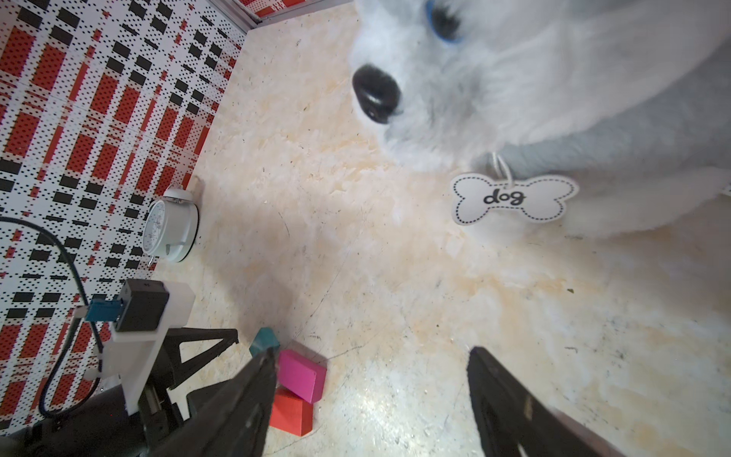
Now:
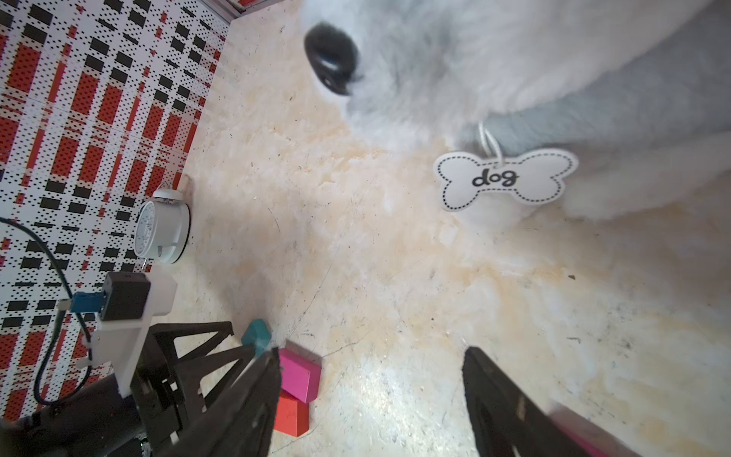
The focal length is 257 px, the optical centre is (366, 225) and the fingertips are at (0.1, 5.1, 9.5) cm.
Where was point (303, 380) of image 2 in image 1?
[309, 381]
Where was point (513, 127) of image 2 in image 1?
[524, 155]
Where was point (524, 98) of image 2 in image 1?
[535, 135]
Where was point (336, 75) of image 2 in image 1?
[380, 108]
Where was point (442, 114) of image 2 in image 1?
[466, 144]
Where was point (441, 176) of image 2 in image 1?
[456, 193]
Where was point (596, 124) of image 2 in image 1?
[595, 156]
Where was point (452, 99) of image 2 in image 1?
[476, 133]
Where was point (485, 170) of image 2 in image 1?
[496, 190]
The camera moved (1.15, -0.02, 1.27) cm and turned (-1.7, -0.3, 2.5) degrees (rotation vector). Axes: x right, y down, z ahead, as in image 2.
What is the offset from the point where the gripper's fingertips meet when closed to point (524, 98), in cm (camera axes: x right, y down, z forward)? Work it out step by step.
Same point in image 1: (535, 135)
Lens distortion: small, but non-square pixels can throw off triangulation
Depth by eye ≈ 7.6 cm
Right of the camera ≈ 4.7 cm
Down from the camera ≈ -3.5 cm
Offset = (right, down, depth) - fingertips = (4.7, -3.5, 7.6) - (0.1, 5.1, 9.5) = (4.6, -8.6, -1.9) cm
Between the fingers? no
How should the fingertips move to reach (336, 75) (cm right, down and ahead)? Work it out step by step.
Same point in image 1: (380, 108)
Lens distortion: small
Without the rotation = (380, 108) rotated by (1.7, 0.3, -2.5) degrees = (376, 98)
Shift in x = 376 - 336 = 40 px
Pixels from centre = 376 - 366 = 10 px
Depth = (focal length * move right - pixels from centre * move ahead) / shift = (257 * 1.15 - 10 * 1.27) / 40 = (295.55 - 12.7) / 40 = 282.85 / 40 = 7.1 cm
Right of the camera ≈ -0.8 cm
Down from the camera ≈ -3.9 cm
Offset = (right, down, depth) - fingertips = (-0.8, -3.9, 7.1) - (0.1, 5.1, 9.5) = (-0.9, -9.0, -2.4) cm
Between the fingers? no
